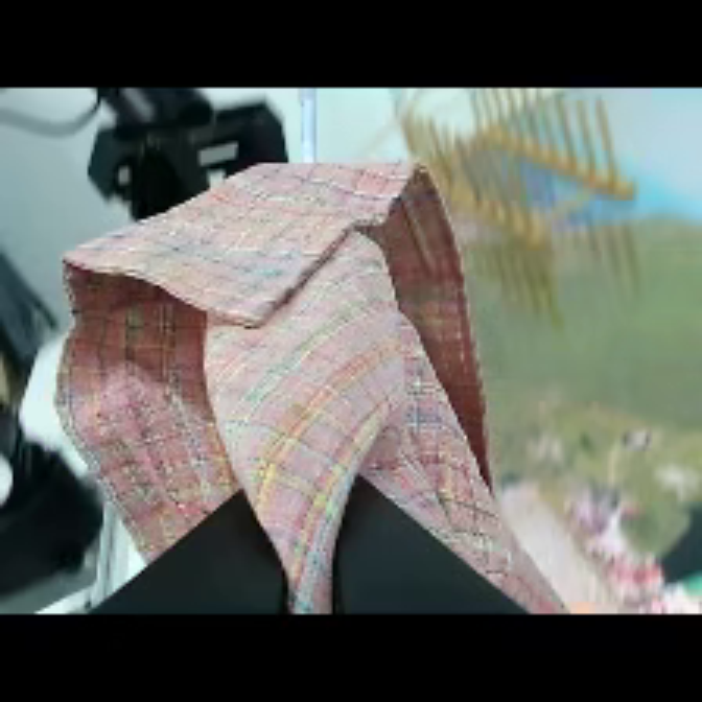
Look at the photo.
Tell me how far into the scene pixel column 606, row 502 sits, measured from the camera. In inches, please.

Around 18.6 inches

What distance is pixel column 590, row 575 from the camera at? In inches, please.

Around 17.2 inches

What is the depth separation between pixel column 593, row 418 and pixel column 32, row 556, the farther of the two? In inches, please.

Around 5.2 inches

Which has the lower depth value, pixel column 524, row 408 or pixel column 700, row 546?

Pixel column 700, row 546

the depth at pixel column 36, row 324? In inches, please.

Around 42.4 inches

Find the distance between pixel column 606, row 502 and pixel column 36, row 324. In inches, please.

Around 34.2 inches

